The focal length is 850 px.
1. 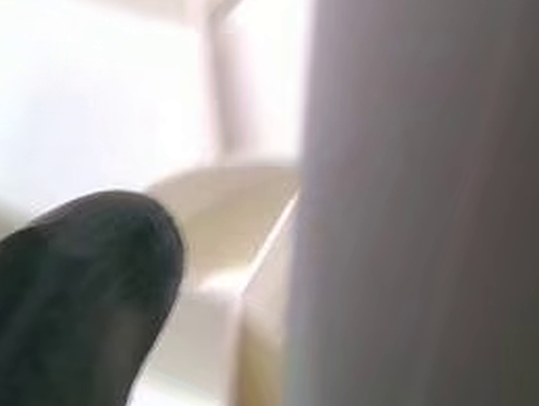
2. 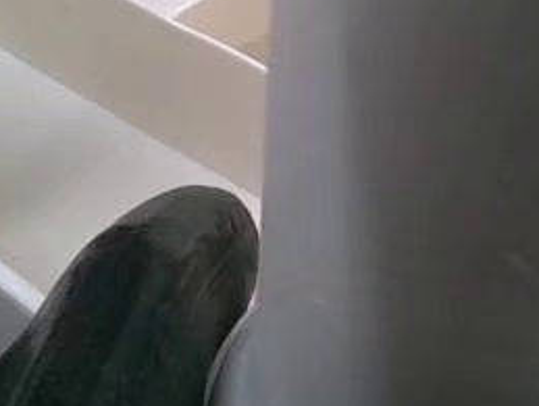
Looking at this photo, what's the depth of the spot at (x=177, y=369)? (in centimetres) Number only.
6.7
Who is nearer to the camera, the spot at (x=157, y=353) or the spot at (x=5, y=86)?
spot at (x=157, y=353)
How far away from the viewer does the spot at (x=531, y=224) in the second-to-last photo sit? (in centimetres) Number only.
6.3
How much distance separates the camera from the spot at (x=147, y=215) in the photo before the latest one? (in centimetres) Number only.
9.0
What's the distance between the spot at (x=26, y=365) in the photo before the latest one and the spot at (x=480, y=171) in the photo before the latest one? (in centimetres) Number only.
3.8
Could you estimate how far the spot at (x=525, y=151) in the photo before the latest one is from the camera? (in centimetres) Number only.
6.2
